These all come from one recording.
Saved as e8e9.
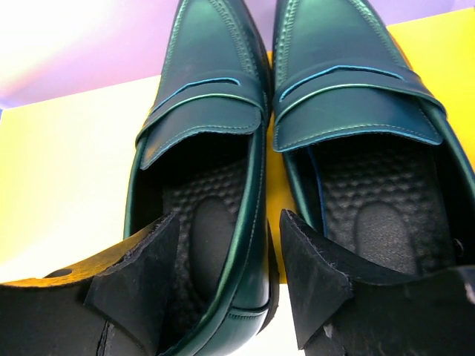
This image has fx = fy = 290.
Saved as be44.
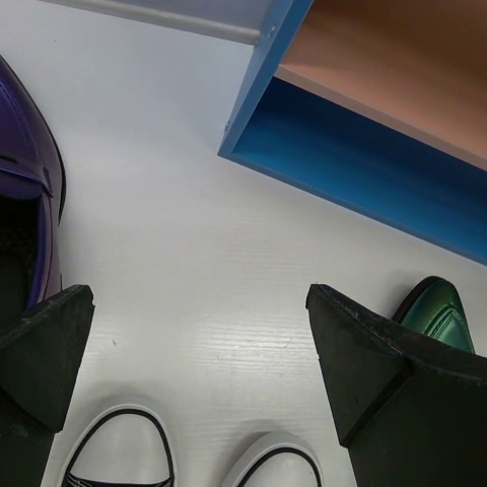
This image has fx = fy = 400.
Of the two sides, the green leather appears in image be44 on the right.
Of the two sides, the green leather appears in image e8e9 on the right.
